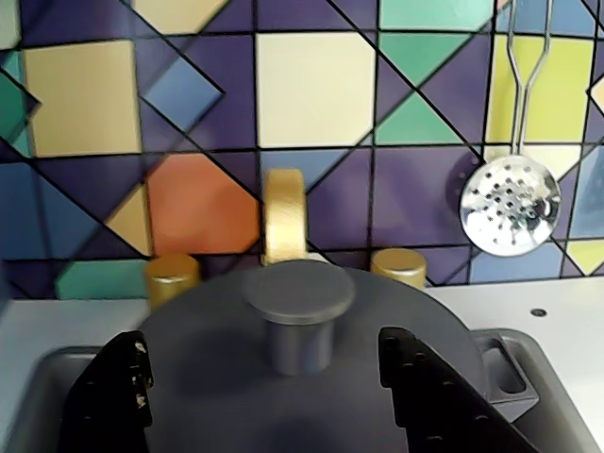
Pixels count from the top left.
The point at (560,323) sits 33.1 cm from the camera.
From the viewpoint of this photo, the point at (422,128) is 32.6 cm away.
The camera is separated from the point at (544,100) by 32.4 cm.
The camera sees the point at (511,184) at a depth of 32.2 cm.
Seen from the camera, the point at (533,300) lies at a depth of 35.4 cm.
